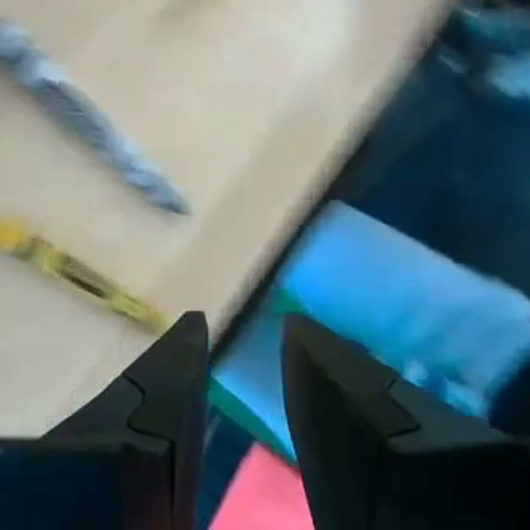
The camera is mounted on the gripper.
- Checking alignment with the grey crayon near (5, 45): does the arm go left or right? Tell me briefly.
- Confirmed: left.
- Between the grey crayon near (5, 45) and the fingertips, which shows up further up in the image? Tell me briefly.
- The grey crayon near (5, 45) is further up in the image.
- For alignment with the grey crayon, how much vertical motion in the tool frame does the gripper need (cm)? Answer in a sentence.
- Moving 6.0 cm up aligns it.
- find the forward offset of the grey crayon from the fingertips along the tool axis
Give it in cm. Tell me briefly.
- 4.6 cm from the fingertips.
